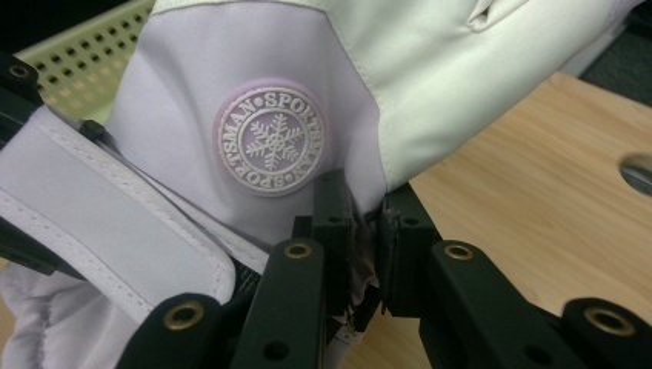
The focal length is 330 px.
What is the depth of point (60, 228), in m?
0.08
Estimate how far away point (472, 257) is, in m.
0.07
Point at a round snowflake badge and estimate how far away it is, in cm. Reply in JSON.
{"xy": [269, 139], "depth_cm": 9.5}
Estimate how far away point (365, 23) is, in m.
0.09
